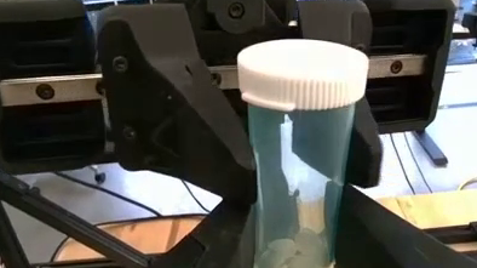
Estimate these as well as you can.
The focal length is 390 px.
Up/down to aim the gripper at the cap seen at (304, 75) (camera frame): Up
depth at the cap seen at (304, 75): 7.8 centimeters
